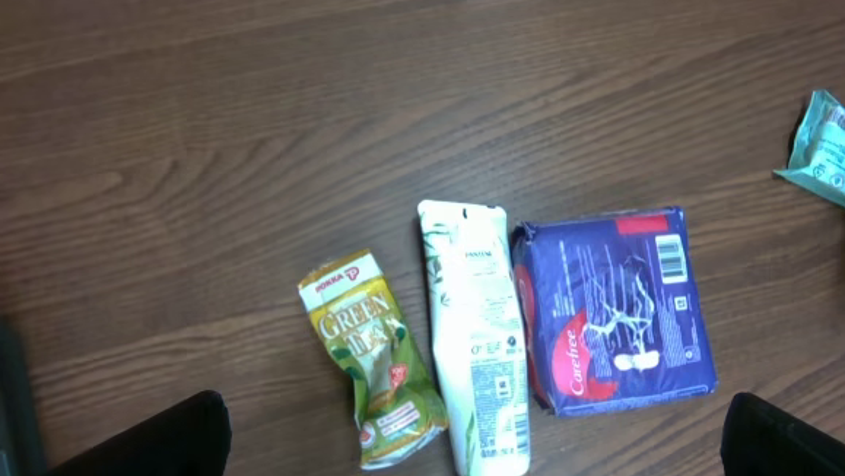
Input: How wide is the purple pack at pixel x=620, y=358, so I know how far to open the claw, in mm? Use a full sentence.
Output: The purple pack at pixel x=620, y=358 measures 118 millimetres across.
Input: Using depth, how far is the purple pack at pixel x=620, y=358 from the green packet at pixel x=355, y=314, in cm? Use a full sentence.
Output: A straight line from the purple pack at pixel x=620, y=358 to the green packet at pixel x=355, y=314 would be 17.3 centimetres long.
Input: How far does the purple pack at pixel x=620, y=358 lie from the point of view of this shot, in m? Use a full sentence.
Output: The z-distance from the camera to the purple pack at pixel x=620, y=358 is 0.306 metres.
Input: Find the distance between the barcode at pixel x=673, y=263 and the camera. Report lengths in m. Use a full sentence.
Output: Relative to the camera, the barcode at pixel x=673, y=263 sits at a depth of 0.319 metres.
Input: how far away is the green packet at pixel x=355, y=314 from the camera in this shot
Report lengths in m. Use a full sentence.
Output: From the lens, the green packet at pixel x=355, y=314 is about 0.301 metres away.
